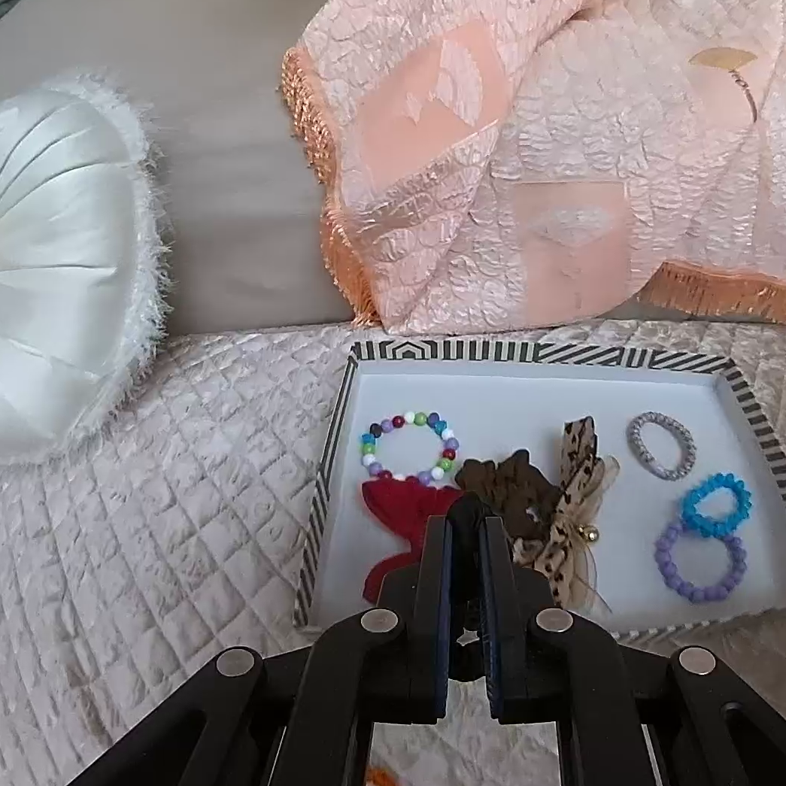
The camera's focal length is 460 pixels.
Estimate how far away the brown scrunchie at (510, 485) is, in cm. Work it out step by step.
Real size: about 6.1 cm
Opposite edges: (485, 461), (550, 525)
Size in pixels = sqrt((550 - 485)^2 + (525 - 461)^2) = 91 px
Distance from the camera = focal length * real size / size in pixels = 460 * 6.1 / 91 = 30.8 cm
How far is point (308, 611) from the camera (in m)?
0.232
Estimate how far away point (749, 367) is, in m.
0.412
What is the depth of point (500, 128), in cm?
32.6
